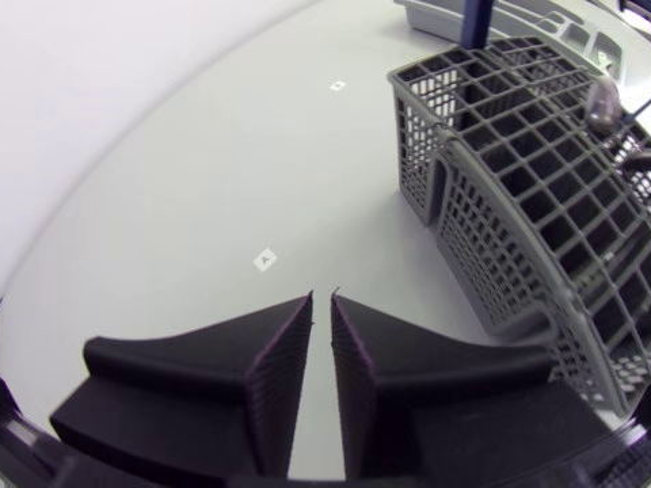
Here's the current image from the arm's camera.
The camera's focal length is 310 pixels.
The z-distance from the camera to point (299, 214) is 27 centimetres.
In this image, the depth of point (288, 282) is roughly 25 centimetres.
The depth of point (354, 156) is 29 centimetres.
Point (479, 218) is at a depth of 15 centimetres.
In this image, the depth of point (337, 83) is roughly 35 centimetres.
